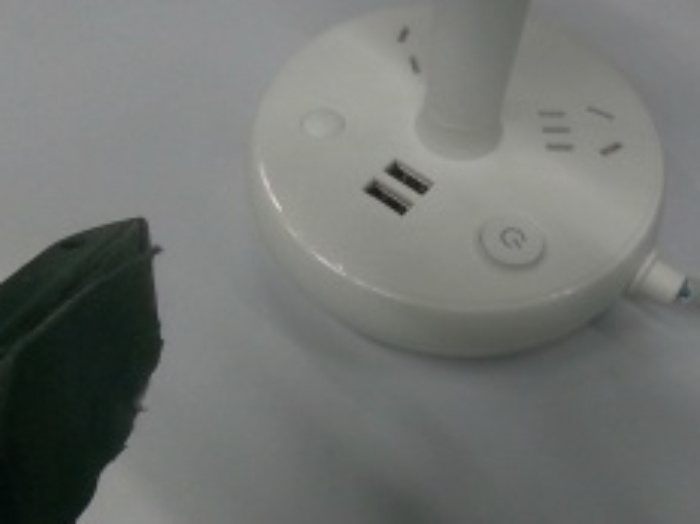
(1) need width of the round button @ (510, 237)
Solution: 0.6 inches
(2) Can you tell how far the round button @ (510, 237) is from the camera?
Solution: 6.4 inches
